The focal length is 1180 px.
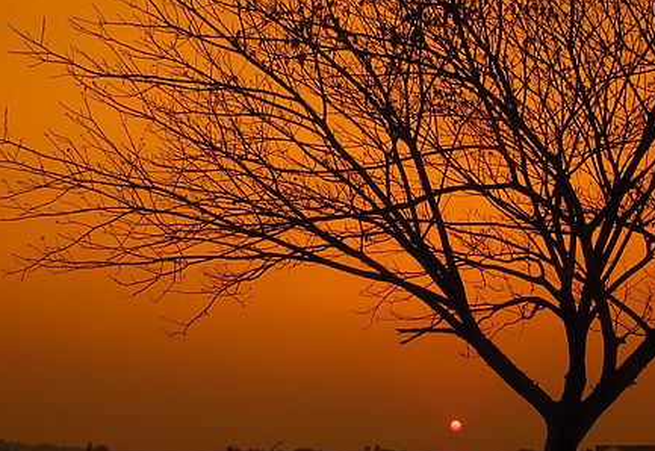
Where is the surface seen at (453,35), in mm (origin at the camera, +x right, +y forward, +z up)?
(1211, 11293, 1834)

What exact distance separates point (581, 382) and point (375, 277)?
2302 millimetres

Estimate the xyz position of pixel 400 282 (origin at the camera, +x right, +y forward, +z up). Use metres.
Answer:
(0.73, 11.84, -0.57)

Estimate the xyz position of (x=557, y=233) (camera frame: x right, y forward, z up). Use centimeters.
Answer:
(223, 1134, -8)

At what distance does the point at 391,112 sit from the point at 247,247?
6.43 ft

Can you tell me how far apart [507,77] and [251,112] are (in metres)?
2.55

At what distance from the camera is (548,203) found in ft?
36.6

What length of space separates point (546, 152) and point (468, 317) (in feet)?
6.15

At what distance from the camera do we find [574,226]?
11.2m

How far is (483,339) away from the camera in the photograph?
11973mm

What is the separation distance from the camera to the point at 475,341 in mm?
11948

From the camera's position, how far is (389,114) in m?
11.4

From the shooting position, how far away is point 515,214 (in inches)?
450

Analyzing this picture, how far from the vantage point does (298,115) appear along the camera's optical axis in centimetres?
1191

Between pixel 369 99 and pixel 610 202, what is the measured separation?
8.27 feet

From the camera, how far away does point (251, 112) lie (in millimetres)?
11774

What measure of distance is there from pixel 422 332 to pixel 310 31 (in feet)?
10.9

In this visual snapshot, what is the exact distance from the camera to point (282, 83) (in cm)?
1184
